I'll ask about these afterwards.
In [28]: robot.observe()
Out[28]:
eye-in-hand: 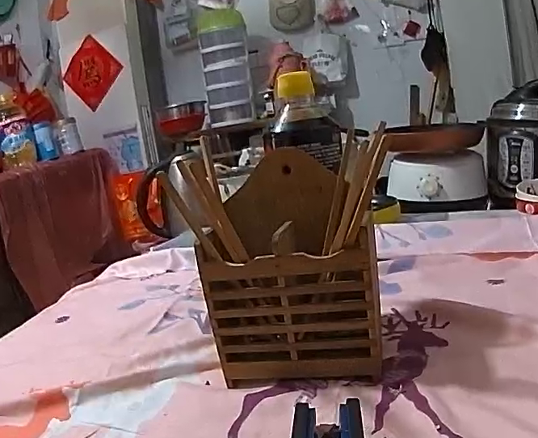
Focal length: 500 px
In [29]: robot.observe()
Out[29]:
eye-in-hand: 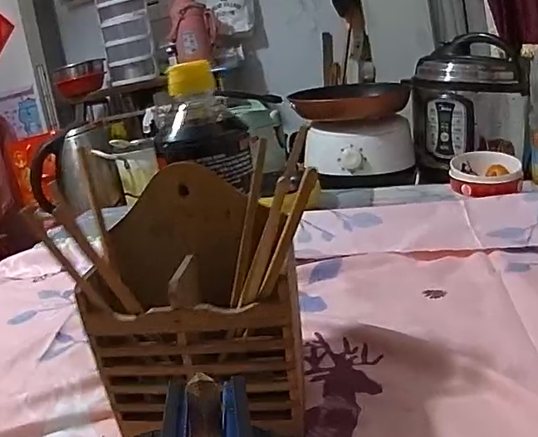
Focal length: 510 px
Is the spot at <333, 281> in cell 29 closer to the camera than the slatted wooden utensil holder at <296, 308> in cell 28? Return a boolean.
False
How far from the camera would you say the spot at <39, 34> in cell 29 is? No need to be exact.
2.4 m.
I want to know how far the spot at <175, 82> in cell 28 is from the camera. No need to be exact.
2.9 m.
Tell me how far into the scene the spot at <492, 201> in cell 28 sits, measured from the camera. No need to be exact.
1.0 m.
